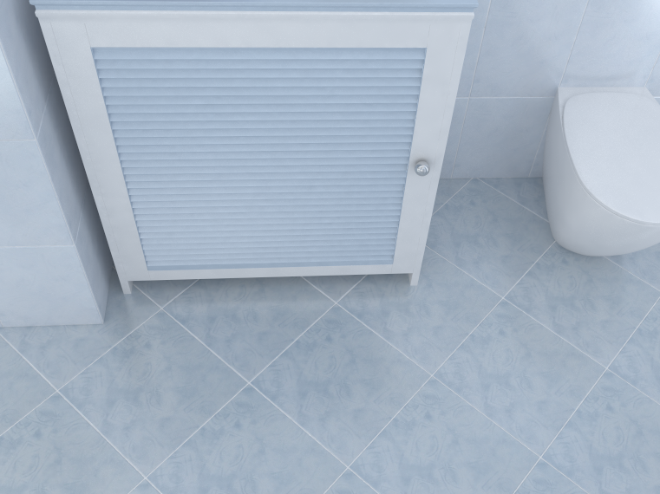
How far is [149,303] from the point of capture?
82.7 inches

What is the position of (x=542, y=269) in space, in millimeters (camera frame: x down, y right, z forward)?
(67, 618, 2213)

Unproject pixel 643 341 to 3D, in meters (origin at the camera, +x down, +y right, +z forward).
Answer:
(0.26, 0.86, 2.07)

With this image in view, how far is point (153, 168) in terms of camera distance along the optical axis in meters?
1.76

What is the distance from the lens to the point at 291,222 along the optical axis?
1.92 meters

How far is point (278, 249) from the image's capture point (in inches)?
79.0

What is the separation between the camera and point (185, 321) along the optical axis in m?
2.07

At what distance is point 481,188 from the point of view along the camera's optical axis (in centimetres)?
241

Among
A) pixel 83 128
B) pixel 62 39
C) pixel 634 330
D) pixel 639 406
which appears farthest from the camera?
pixel 634 330

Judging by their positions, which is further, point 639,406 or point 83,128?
point 639,406

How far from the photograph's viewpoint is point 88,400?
192 centimetres

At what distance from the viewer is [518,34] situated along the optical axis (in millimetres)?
2002

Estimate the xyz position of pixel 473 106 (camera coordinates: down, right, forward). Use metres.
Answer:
(-0.40, 0.41, 2.19)

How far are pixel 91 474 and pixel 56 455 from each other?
0.10 meters

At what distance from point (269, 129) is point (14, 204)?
57 cm

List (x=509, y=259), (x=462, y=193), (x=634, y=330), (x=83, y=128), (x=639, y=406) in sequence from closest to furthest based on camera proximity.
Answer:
(x=83, y=128) < (x=639, y=406) < (x=634, y=330) < (x=509, y=259) < (x=462, y=193)

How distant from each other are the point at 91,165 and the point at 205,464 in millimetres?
737

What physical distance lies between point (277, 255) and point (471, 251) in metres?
0.59

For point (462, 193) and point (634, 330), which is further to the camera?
point (462, 193)

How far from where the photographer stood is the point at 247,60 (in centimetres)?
153

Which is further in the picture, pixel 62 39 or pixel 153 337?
pixel 153 337

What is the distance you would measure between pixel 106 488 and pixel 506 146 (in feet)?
4.80

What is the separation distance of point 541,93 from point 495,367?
31.0 inches
